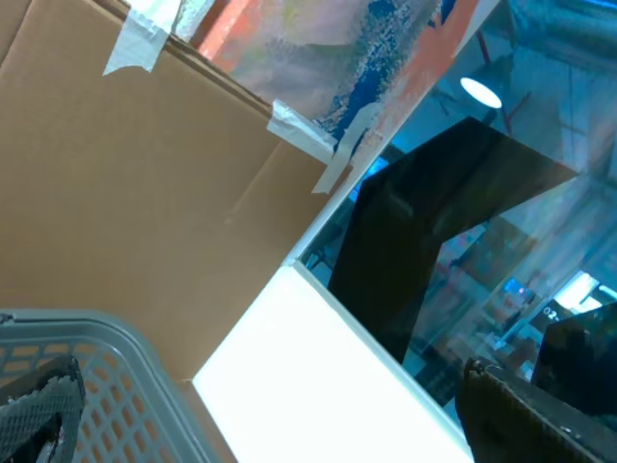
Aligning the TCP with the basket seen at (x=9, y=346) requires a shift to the left.
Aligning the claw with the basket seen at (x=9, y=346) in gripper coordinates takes 27.5 cm to the left and 23.1 cm down.
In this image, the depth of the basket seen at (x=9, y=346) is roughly 44.1 cm.
